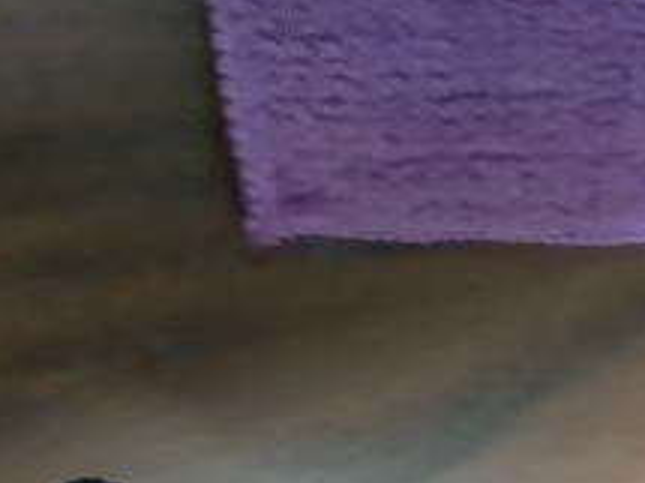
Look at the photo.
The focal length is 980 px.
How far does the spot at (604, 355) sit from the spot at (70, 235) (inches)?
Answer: 3.1 inches
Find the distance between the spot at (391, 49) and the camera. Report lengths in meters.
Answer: 0.139 meters
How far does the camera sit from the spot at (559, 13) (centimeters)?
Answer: 14.1 centimeters
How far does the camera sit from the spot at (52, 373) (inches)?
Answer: 5.4 inches
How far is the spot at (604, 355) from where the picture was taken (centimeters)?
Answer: 14.9 centimeters
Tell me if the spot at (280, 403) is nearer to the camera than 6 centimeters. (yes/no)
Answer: no
